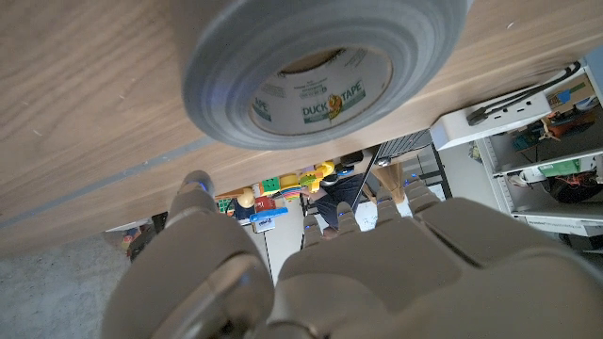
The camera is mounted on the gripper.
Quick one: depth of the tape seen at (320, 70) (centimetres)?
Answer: 16.1
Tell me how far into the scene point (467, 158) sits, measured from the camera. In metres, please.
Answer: 1.889
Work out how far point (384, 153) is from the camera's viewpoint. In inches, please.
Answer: 28.8
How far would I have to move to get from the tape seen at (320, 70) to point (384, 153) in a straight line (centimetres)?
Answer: 63.2
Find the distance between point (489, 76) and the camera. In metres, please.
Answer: 0.261
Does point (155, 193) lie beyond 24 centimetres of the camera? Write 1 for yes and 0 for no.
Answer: 1
